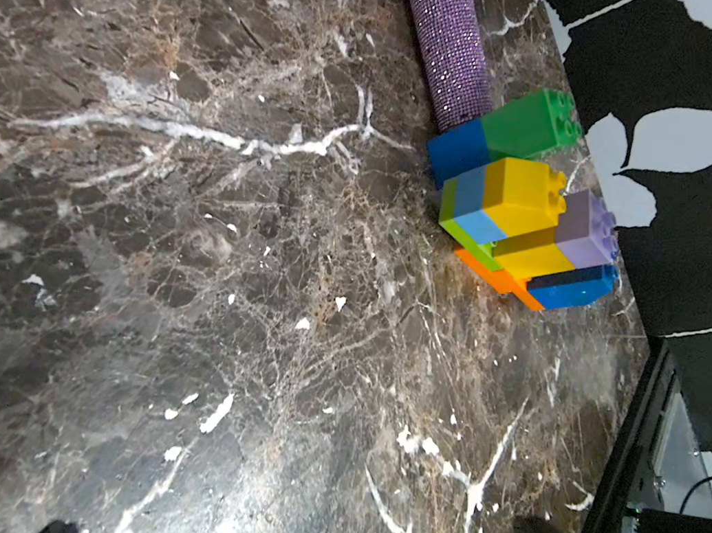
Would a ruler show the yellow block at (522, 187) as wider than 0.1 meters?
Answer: Nope.
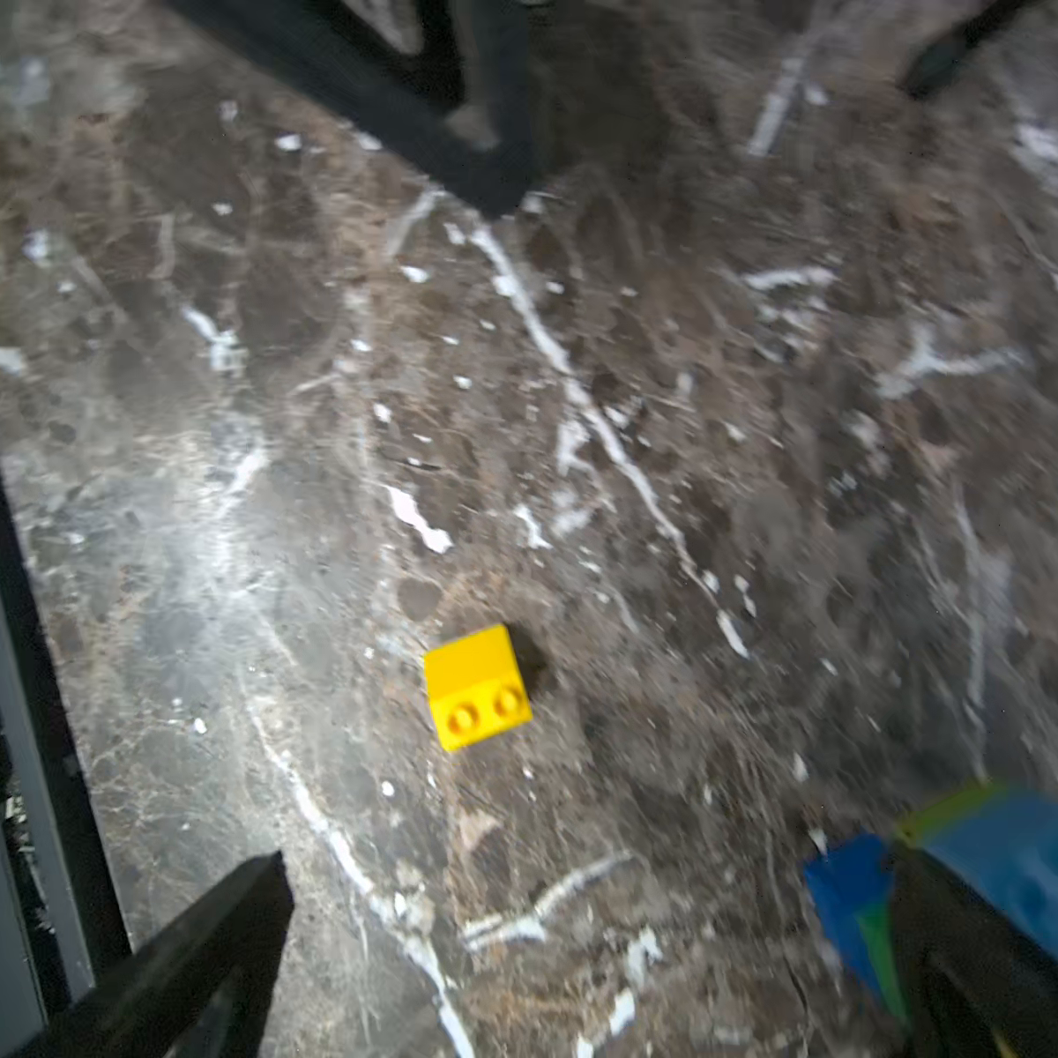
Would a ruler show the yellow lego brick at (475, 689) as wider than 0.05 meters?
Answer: Nope.
